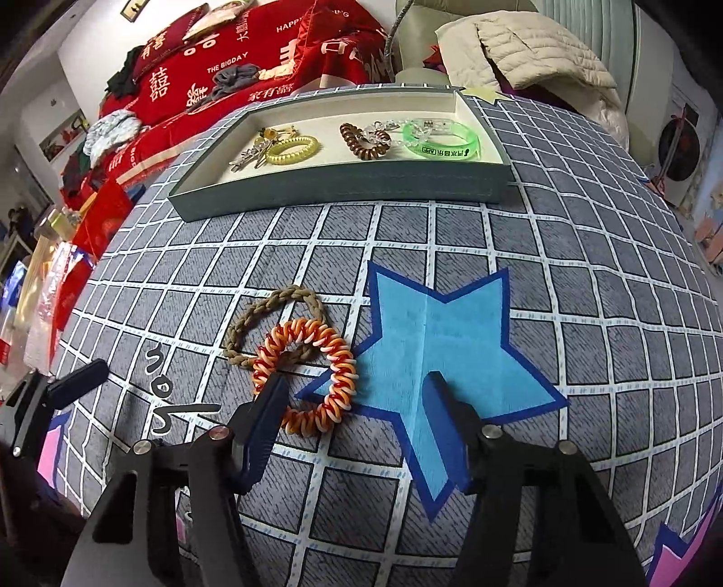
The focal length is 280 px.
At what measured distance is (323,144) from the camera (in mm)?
255

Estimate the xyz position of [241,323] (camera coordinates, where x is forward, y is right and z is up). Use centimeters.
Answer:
(15.2, -6.5, -0.9)

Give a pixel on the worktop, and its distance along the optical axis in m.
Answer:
(587, 293), 0.131 m

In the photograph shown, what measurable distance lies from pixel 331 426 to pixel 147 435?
0.404 feet

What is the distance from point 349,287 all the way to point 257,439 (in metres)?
0.102

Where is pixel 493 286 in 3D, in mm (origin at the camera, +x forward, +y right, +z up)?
(145, 80, 12)

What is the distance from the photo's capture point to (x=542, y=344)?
0.123 meters

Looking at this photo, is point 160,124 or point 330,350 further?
point 160,124

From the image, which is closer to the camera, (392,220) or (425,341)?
(425,341)

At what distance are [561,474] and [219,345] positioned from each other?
0.172 m

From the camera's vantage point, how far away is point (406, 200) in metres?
0.192

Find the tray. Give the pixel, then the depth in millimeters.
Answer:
[343,189], 189 millimeters

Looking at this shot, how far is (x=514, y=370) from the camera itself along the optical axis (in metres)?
0.120

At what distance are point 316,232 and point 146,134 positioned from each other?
1778 millimetres

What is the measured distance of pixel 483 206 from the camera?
18.0 cm

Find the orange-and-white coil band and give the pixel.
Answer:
(312, 375)

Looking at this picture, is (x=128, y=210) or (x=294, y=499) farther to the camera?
(x=128, y=210)

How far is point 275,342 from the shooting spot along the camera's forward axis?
0.429ft

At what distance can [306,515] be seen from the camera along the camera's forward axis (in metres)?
0.100

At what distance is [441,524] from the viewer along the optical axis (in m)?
0.089
